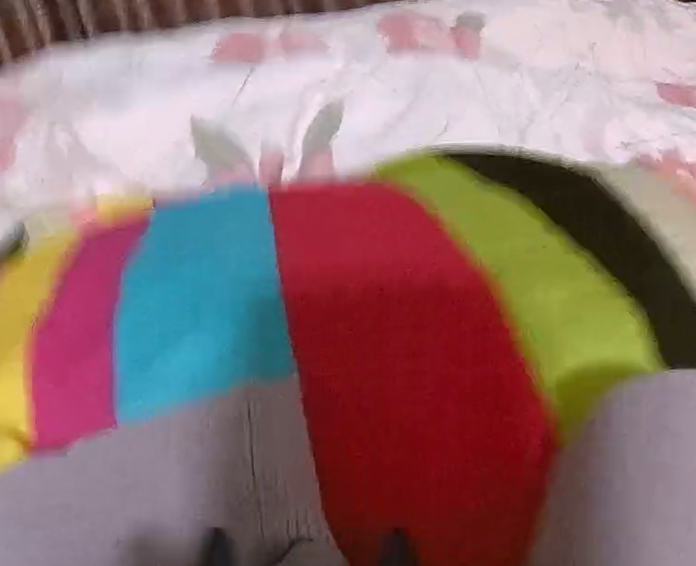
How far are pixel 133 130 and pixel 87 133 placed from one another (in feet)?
0.153

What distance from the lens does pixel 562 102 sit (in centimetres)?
47.3

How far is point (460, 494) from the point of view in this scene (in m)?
0.135

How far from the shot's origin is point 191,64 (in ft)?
1.825

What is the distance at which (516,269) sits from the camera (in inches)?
7.35

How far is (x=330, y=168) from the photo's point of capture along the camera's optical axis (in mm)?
468

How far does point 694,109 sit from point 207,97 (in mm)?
642

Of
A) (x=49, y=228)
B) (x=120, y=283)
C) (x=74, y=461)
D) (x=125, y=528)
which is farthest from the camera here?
(x=49, y=228)

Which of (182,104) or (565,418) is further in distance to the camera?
(182,104)

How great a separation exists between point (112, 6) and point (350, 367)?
1.597 metres

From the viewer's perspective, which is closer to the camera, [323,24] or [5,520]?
[5,520]

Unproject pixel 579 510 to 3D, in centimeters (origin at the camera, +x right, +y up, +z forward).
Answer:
(5.5, -5.0, 11.7)

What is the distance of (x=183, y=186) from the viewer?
1.553ft

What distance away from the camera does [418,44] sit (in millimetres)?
695

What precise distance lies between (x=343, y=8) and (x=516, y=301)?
162.2 centimetres

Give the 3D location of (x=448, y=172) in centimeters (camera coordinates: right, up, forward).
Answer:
(4.8, 5.4, 26.9)

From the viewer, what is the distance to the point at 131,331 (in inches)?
7.78

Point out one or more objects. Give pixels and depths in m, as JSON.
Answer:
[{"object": "striped blanket", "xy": [395, 312], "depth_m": 0.180}, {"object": "bed", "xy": [579, 65], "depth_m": 0.731}]
